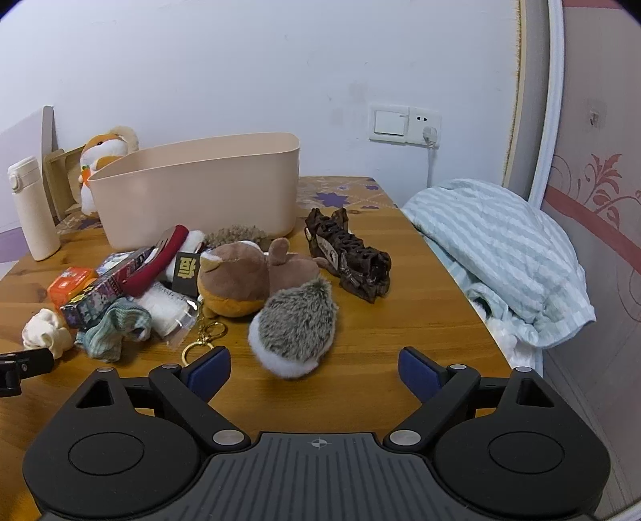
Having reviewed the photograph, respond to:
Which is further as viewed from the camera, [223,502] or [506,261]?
[506,261]

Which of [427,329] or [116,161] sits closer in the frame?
[427,329]

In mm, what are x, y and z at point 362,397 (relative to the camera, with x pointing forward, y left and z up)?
(204, -31, -84)

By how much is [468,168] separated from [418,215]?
0.325 metres

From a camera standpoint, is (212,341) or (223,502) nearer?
(223,502)

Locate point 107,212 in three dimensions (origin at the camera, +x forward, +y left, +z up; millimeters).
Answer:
(313, 278, 91)

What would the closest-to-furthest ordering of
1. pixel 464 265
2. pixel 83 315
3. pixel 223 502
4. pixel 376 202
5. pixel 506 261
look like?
pixel 223 502 < pixel 83 315 < pixel 506 261 < pixel 464 265 < pixel 376 202

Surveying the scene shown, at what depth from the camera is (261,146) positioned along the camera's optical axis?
47.6cm

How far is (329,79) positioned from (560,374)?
789 millimetres

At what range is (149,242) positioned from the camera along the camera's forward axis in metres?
0.351

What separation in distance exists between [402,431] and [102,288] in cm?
27.7

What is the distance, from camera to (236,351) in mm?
238

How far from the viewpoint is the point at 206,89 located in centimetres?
50.2

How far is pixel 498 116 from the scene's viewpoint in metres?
0.572

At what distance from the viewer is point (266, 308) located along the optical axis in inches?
8.49

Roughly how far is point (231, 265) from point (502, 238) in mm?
384

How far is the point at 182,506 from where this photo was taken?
0.035 metres

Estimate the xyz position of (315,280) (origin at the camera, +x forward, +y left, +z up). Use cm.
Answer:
(24.0, 0.3, 0.1)

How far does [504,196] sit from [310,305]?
44.3 cm

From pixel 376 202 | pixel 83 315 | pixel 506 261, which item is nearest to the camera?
pixel 83 315

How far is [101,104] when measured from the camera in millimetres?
465

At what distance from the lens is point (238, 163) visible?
30.7 cm

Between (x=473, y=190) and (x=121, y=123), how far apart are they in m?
0.778
